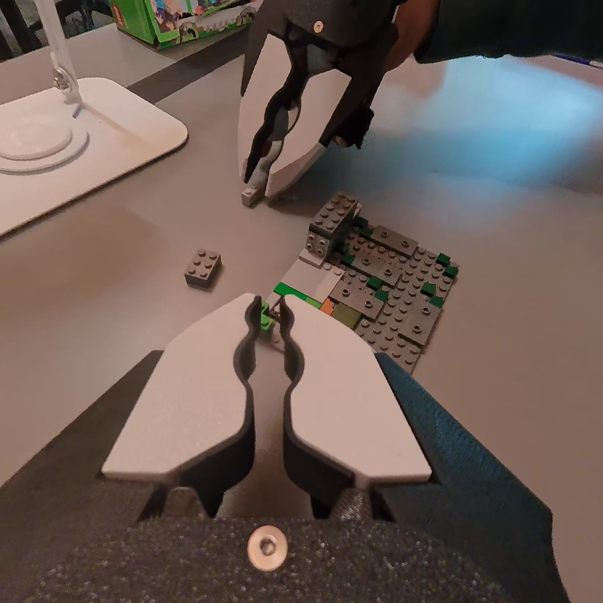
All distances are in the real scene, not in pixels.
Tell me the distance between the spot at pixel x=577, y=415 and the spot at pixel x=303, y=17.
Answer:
11.3 inches.
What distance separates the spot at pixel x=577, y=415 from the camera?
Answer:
7.7 inches.
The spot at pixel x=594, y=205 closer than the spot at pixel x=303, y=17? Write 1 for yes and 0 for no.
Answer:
0
